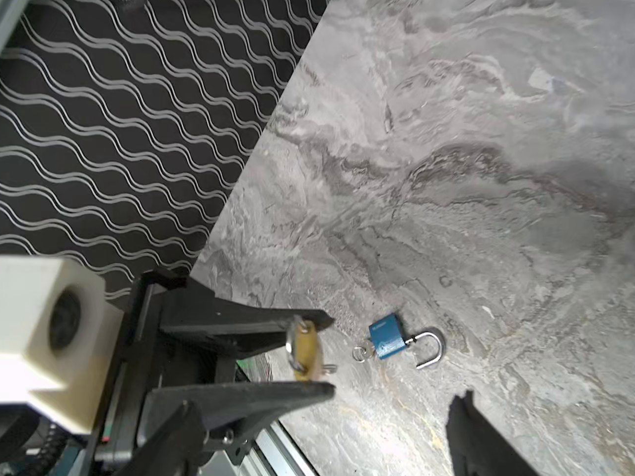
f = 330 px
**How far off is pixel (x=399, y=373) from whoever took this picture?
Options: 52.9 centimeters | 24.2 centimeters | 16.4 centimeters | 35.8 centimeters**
35.8 centimeters

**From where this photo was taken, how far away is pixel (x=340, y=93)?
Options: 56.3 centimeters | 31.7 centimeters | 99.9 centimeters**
56.3 centimeters

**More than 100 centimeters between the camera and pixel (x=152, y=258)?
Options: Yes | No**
No

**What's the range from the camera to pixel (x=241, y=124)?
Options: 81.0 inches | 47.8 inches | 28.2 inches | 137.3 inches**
28.2 inches

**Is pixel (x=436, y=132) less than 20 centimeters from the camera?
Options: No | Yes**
No

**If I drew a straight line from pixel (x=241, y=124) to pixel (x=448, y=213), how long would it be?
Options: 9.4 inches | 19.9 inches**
19.9 inches

